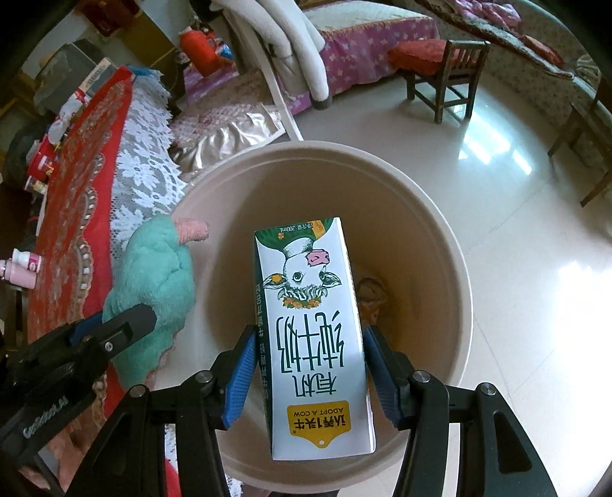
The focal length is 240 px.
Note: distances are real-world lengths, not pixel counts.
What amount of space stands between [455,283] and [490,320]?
31.68 inches

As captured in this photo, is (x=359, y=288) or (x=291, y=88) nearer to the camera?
(x=359, y=288)

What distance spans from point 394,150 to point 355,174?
949 millimetres

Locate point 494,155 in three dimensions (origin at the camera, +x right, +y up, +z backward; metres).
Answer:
(0.903, 0.562, -0.763)

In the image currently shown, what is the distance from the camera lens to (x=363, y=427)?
8.0 cm

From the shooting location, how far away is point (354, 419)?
82mm

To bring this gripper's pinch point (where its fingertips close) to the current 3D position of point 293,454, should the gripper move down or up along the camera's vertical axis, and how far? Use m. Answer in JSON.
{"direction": "down", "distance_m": 0.042}

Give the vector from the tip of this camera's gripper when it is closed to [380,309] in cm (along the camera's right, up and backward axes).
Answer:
(10.3, -1.8, -19.8)

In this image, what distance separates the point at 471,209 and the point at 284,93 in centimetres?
80.4

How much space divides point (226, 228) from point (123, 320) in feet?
0.526

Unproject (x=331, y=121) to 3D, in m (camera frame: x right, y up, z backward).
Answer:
(0.123, 0.764, -1.023)

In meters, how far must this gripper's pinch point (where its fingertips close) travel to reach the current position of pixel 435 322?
0.083

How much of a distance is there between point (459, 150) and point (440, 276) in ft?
3.579

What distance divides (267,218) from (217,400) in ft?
0.690

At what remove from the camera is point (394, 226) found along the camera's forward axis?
0.169m

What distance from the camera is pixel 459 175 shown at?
0.799m

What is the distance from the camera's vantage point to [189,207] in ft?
0.632

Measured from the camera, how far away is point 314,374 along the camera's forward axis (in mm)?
91

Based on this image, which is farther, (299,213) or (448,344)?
(299,213)

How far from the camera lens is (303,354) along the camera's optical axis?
9.5cm

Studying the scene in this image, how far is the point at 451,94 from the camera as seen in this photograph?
32.38 inches

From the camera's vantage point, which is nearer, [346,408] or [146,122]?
[346,408]

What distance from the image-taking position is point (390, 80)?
3.330ft

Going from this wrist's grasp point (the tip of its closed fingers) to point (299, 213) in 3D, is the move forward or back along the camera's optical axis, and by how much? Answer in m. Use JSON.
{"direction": "forward", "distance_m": 0.114}

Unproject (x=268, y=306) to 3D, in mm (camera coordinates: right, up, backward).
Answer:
(-18, -16, -105)

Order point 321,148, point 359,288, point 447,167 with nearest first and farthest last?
point 321,148
point 359,288
point 447,167

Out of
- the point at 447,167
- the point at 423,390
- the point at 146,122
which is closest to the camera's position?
the point at 423,390
